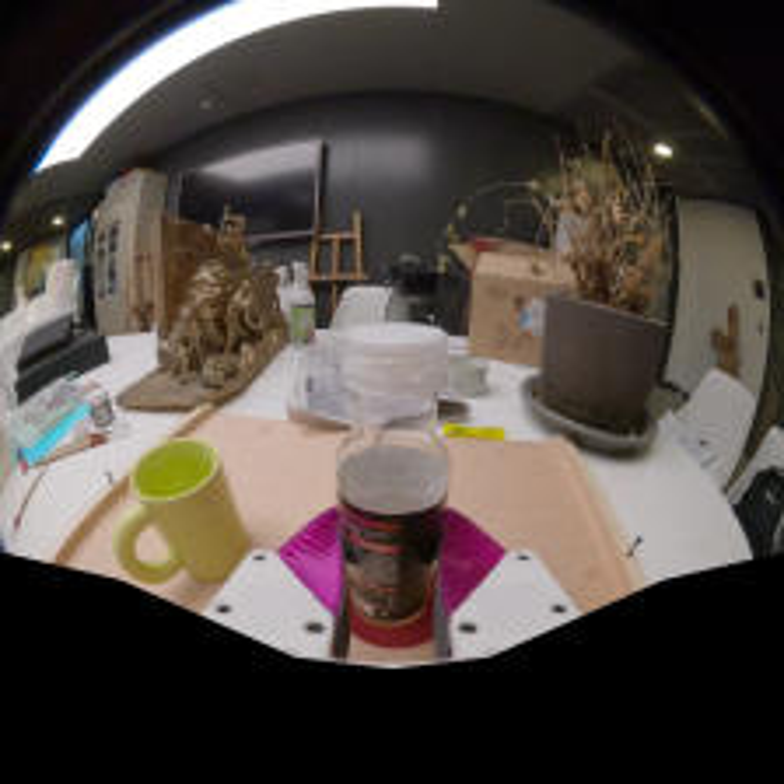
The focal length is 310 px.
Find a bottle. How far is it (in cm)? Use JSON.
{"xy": [393, 467], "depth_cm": 9.7}
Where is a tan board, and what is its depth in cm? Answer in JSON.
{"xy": [544, 498], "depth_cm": 29.0}
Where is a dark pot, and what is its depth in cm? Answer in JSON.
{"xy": [600, 365], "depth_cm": 34.6}
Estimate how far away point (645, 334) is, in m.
0.294
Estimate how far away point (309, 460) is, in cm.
34.8
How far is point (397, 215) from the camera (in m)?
2.118
